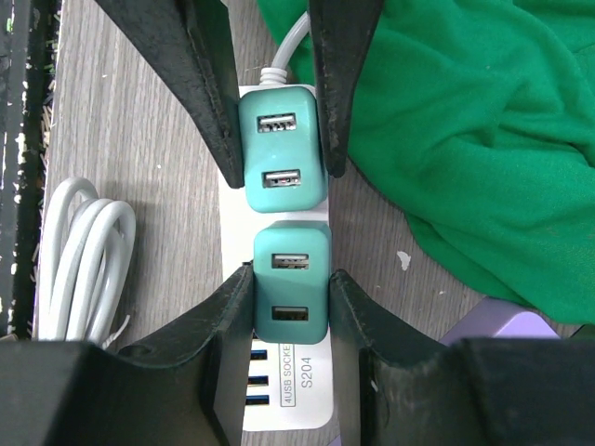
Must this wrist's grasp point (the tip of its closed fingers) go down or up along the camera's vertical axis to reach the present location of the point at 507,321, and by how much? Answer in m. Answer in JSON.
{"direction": "down", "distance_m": 0.026}

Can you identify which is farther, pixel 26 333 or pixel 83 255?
pixel 26 333

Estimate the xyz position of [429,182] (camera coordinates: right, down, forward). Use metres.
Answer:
(0.059, -0.018, 0.181)

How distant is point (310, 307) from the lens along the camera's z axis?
134mm

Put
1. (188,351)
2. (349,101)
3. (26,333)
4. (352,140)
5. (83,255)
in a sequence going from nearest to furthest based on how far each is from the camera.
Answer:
1. (188,351)
2. (349,101)
3. (83,255)
4. (352,140)
5. (26,333)

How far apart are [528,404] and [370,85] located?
0.170 meters

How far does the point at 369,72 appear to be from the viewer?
181 mm

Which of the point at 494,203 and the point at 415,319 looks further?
the point at 415,319

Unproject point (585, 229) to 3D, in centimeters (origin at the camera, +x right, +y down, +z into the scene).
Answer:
(12.2, 0.3, 16.9)

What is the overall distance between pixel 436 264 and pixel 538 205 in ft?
0.196

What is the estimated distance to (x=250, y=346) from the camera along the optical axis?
12.3 centimetres

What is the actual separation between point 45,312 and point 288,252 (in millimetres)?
112

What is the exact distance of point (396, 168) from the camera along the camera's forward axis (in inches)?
7.29

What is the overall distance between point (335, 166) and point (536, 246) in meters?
0.101

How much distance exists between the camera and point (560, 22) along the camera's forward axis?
0.631ft

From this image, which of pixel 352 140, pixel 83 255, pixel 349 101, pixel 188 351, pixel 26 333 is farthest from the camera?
pixel 26 333

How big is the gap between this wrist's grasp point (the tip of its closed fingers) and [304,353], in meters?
0.049

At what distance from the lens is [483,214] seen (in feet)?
0.562

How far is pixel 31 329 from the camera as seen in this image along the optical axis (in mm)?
212

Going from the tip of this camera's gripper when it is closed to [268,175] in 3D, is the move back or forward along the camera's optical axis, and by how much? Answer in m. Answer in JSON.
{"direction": "back", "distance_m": 0.020}

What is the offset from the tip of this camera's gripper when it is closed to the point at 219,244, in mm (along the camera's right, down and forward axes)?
(-37, -8, 60)

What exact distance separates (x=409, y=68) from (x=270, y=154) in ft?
0.285

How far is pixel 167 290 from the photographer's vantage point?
8.28 inches

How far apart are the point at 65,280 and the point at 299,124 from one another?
116mm

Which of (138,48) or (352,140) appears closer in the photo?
(138,48)

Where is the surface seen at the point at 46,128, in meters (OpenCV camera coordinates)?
(-0.129, -0.049, 0.206)

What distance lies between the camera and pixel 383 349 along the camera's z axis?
73 mm
